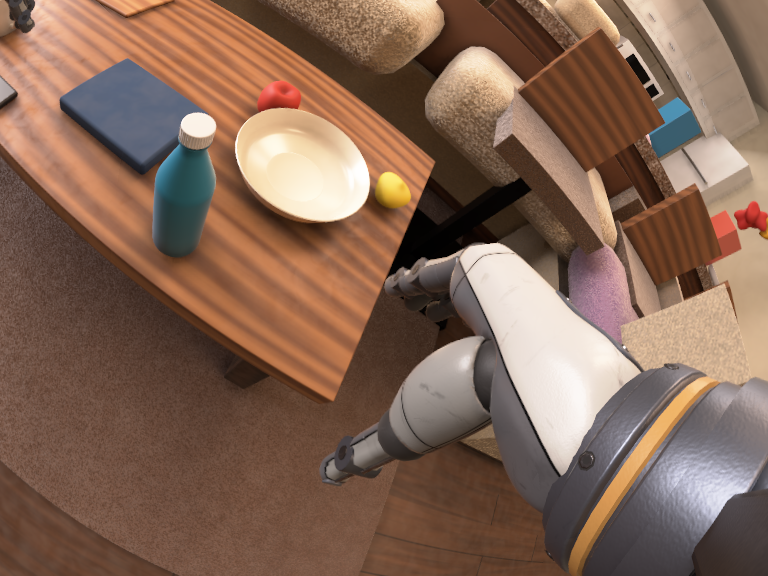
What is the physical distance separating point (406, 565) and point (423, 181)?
1.115 meters

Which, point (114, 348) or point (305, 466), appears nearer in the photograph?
point (114, 348)

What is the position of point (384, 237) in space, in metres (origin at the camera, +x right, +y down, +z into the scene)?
(0.001, -0.093, 0.640)

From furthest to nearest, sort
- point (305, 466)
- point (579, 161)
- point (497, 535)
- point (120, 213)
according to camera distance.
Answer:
point (497, 535)
point (579, 161)
point (305, 466)
point (120, 213)

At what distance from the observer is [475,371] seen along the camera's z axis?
9.5 centimetres

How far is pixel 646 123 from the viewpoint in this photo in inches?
30.63

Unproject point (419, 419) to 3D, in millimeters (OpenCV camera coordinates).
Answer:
(11, 41, 104)

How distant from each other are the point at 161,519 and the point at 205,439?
0.235 metres

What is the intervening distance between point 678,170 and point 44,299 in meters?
4.772

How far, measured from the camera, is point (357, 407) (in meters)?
0.963

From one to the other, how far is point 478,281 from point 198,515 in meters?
0.859

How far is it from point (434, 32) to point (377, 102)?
40.6 centimetres

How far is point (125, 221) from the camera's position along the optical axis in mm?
375

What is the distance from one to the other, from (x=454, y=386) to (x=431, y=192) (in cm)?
155.6

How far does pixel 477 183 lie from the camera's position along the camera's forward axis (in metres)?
1.376

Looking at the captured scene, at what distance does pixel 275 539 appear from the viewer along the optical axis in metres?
0.682

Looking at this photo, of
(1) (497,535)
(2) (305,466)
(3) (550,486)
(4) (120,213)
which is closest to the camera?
(3) (550,486)

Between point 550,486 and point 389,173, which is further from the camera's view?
point 389,173

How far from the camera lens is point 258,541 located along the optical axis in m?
0.657

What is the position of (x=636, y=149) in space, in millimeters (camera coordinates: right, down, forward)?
(995, -546, 1047)

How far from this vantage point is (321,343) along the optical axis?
0.489 meters

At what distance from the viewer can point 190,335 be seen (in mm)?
769
